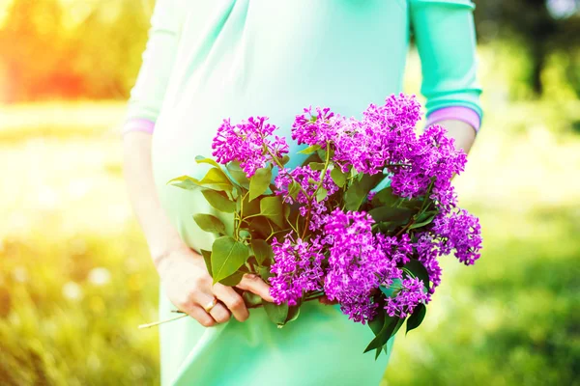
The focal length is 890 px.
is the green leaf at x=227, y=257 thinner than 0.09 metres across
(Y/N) Y
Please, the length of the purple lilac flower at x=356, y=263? I'd put the purple lilac flower at x=356, y=263 at 0.140 metres.
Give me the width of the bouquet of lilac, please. About 0.414 metres across.
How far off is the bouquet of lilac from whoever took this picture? Depth: 1.100 metres.
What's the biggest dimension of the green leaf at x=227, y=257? 0.065 metres.
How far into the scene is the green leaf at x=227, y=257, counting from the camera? Estimated at 1.211 metres.
